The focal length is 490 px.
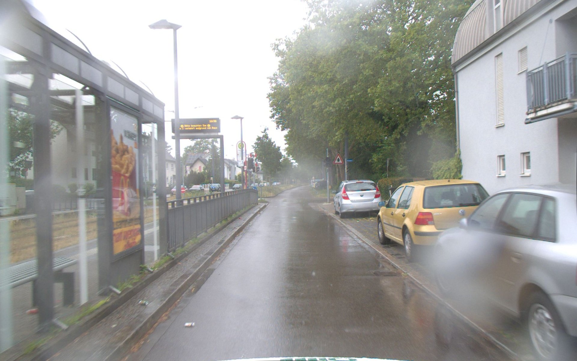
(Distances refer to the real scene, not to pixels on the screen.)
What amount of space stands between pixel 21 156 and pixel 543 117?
11595 mm

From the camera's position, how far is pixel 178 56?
10456 millimetres

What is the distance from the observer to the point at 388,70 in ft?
75.2

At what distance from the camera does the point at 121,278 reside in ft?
19.7

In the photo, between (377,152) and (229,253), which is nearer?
(229,253)

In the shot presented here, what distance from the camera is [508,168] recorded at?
613 inches

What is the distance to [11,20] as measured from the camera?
366cm

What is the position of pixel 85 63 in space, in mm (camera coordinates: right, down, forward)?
(-2117, -1112, 4946)

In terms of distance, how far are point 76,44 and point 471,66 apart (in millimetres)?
16692

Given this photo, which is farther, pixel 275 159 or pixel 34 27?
pixel 275 159

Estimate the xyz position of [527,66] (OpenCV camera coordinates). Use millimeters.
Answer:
(6911, -3117, 14336)

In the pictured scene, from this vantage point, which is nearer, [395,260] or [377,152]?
[395,260]

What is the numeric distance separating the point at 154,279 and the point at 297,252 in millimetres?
4153

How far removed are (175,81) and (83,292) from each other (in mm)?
6241

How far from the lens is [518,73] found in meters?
14.8

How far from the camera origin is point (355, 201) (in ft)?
63.6

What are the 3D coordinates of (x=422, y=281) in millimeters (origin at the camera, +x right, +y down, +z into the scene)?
(2004, 1536, 7530)

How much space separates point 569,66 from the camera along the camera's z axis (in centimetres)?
1066

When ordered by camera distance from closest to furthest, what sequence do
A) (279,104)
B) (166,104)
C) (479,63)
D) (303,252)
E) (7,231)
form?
1. (7,231)
2. (166,104)
3. (303,252)
4. (479,63)
5. (279,104)

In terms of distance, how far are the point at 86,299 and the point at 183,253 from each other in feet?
13.4

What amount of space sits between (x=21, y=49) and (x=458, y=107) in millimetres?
18420

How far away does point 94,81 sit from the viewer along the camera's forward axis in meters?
5.27

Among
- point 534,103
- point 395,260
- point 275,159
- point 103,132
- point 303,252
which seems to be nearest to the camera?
point 103,132
